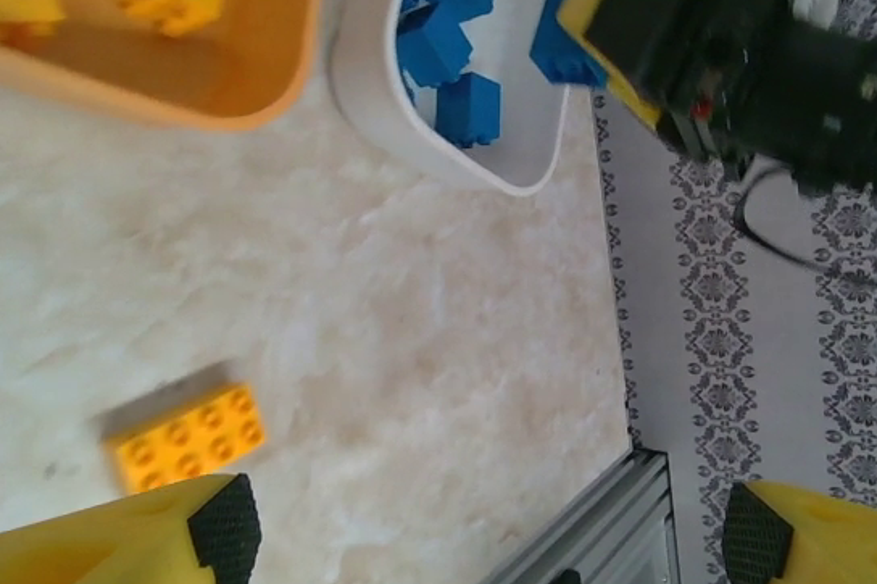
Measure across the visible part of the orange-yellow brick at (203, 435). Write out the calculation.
True size ≈ 6.3 cm
Endpoints: (122, 473), (257, 412)
Size in the image = √((257 - 122)² + (473 - 412)²) = 148 px
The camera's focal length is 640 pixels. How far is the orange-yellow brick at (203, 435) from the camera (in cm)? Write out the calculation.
Depth = focal length · true size / size in the image = 640 · 6.3 / 148 = 27.2 cm
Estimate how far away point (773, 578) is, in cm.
8.0
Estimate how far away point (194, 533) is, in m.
0.076
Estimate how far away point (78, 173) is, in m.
0.267
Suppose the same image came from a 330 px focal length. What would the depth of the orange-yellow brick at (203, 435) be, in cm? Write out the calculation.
Depth = focal length · true size / size in the image = 330 · 6.3 / 148 = 14.0 cm
